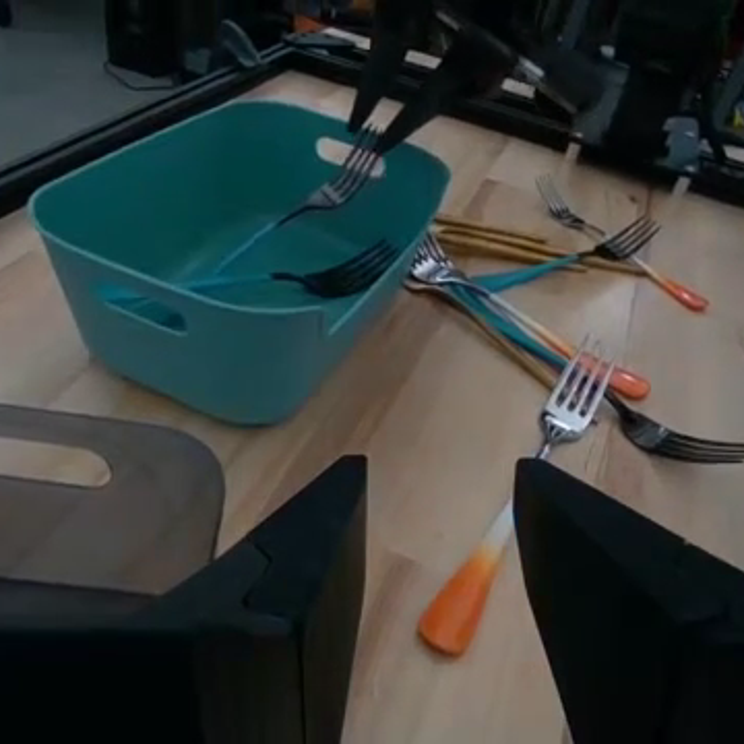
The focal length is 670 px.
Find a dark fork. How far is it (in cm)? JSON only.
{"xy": [664, 443], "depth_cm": 35.5}
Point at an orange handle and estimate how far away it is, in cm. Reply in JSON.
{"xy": [449, 623], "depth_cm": 25.9}
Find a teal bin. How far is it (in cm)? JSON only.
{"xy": [145, 218], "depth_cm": 36.2}
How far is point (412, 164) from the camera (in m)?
0.408
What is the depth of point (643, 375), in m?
0.408
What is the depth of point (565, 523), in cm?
8.3
